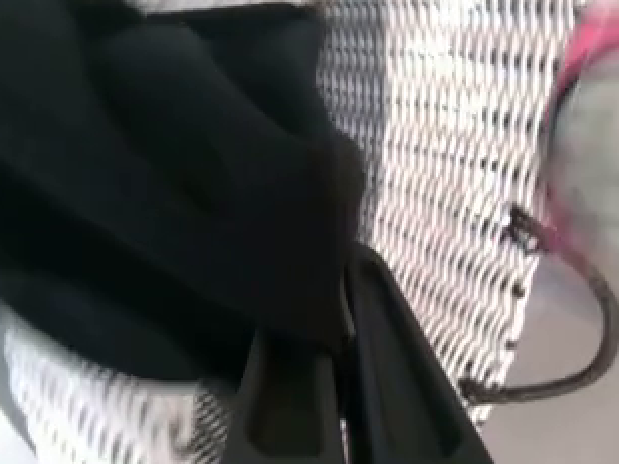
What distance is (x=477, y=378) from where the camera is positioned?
48.6 centimetres

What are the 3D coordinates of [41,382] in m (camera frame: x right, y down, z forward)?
(-0.126, 0.071, 0.295)

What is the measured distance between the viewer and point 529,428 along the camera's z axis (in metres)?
1.08

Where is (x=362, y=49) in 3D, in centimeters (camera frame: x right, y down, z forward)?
(3.9, -13.4, 49.2)

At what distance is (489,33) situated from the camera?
423mm

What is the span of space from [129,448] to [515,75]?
0.32 m

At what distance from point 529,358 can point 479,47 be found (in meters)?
0.82

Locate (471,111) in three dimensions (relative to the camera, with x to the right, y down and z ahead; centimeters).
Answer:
(10.9, -8.1, 45.3)

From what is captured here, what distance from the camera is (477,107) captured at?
450mm

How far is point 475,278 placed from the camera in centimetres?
48.0

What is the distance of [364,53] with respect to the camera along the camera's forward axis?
49.3 centimetres

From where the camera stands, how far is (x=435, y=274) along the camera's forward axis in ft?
1.67

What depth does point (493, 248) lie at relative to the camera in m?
0.47

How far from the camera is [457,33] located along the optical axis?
1.440ft
